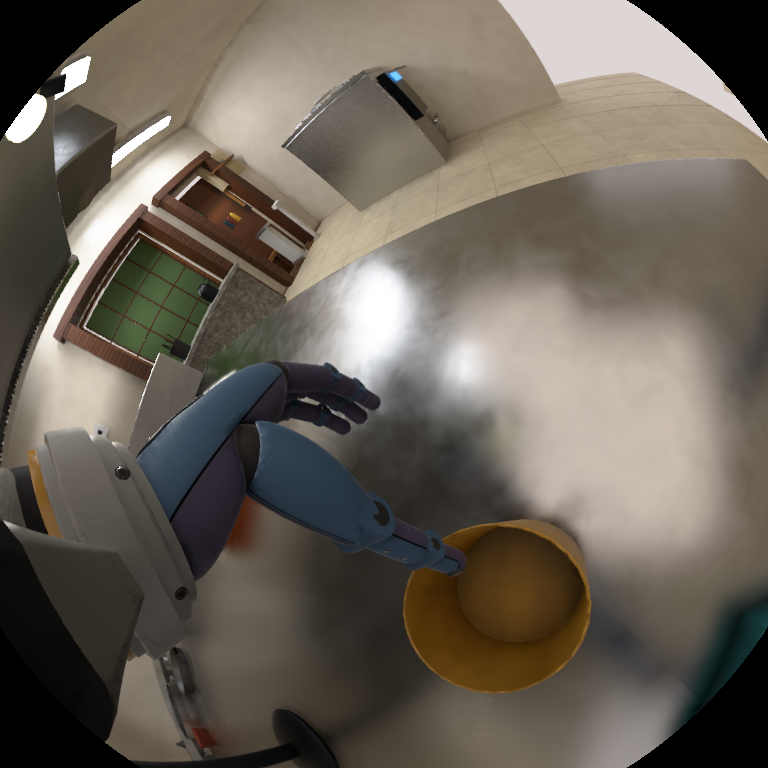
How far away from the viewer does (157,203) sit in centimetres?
220.3

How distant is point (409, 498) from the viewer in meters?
0.27

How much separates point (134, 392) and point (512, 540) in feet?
11.76

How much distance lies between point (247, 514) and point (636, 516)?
60.9cm

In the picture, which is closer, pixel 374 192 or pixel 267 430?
pixel 267 430

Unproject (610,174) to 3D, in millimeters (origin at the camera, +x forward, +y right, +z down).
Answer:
(217, 334, -309)

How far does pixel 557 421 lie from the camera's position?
201mm

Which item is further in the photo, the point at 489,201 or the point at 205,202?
the point at 205,202

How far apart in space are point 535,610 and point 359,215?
409.9 cm

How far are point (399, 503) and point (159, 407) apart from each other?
61.84 inches

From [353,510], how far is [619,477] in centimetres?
20.3

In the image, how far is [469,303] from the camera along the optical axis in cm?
31.5

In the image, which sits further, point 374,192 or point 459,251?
point 374,192

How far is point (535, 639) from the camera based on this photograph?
0.13 meters

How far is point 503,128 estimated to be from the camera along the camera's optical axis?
2.06 metres

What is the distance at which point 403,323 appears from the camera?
0.38 meters

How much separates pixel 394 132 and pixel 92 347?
407.2 centimetres

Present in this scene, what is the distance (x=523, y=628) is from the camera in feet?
0.45

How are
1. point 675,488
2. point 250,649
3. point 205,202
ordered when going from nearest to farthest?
point 675,488 < point 250,649 < point 205,202

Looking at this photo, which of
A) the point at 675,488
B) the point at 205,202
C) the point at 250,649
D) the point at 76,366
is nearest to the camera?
the point at 675,488

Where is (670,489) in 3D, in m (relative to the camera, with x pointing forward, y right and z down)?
(0.112, 0.215, 0.079)

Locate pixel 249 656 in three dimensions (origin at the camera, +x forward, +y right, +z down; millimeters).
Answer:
(306, -272, 552)

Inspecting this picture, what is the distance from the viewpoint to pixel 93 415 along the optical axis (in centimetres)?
177.3
